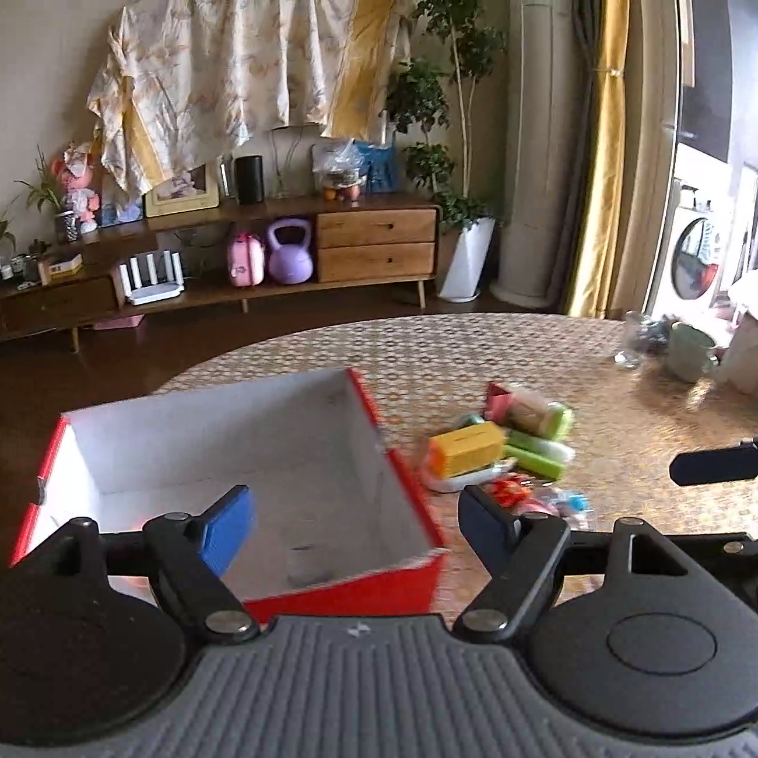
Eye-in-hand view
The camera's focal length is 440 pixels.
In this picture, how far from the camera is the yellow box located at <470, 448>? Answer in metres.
0.41
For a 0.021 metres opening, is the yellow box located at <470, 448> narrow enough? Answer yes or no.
no
